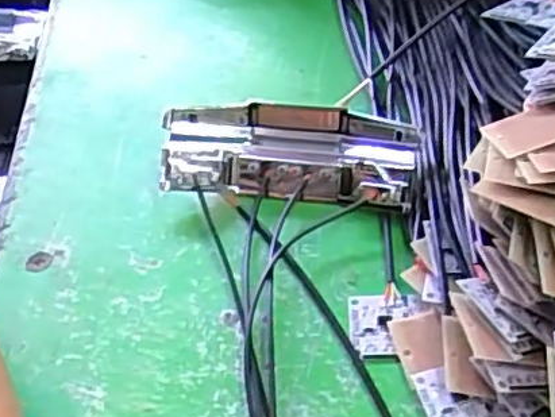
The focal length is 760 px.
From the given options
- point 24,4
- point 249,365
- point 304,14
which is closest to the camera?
point 249,365

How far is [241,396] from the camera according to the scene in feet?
0.797

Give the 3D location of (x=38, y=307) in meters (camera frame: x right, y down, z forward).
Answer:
(-0.085, 0.035, 0.275)

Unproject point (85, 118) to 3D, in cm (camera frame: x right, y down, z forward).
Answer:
(-8.7, -4.1, 34.6)

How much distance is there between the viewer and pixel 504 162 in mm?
228

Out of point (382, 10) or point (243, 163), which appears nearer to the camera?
point (243, 163)

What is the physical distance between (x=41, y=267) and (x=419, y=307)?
5.50 inches

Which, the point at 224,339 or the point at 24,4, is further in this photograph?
the point at 24,4

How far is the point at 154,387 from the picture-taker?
0.818ft

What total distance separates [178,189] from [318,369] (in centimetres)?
9.3

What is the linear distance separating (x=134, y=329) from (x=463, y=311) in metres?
0.112

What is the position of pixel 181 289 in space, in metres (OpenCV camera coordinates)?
(-0.034, 0.029, 0.273)

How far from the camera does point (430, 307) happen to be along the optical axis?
255mm

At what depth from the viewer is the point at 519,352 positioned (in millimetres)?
222

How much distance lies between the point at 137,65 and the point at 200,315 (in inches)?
6.12

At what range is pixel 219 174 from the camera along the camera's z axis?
0.976 feet

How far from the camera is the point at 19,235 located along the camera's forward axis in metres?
0.298

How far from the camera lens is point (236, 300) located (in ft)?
0.878

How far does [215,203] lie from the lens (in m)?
0.297

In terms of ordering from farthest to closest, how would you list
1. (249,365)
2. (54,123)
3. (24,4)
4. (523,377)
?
(24,4)
(54,123)
(249,365)
(523,377)

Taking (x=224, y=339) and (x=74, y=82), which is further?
(x=74, y=82)

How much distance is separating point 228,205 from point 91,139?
0.079 metres

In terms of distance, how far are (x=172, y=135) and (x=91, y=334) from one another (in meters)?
0.082
